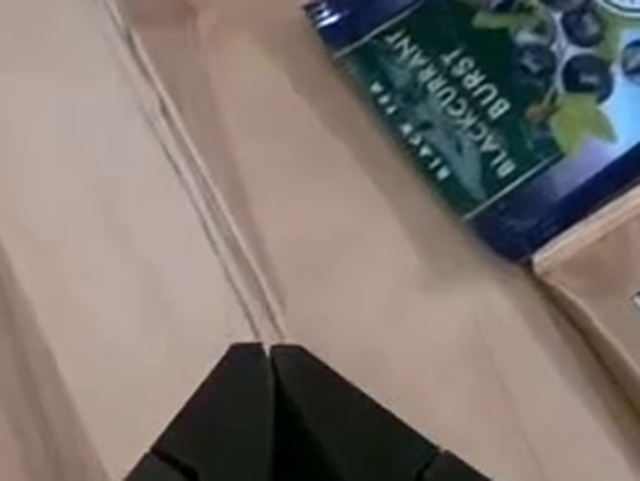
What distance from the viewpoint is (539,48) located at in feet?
0.567

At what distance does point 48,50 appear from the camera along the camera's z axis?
171mm

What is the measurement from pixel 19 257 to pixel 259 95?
0.058m

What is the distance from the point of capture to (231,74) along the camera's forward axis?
0.172 metres

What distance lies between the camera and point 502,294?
166 mm

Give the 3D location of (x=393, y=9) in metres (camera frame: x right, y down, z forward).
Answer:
(0.014, -0.047, 0.175)

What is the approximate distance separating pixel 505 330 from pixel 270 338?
0.044 metres

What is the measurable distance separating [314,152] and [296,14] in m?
0.031

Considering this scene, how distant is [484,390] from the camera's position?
0.531ft

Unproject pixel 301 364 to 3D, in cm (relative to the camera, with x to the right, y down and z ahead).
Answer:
(-0.2, 1.4, 9.9)

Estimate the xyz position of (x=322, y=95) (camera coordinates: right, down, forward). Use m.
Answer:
(0.000, -0.029, 0.173)

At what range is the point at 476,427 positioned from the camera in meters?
0.160

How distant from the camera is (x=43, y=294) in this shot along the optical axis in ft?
0.523

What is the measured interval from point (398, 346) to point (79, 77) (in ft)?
0.275

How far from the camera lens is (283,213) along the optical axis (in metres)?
0.167

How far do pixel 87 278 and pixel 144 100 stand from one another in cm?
3.8

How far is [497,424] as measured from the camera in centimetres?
16.0
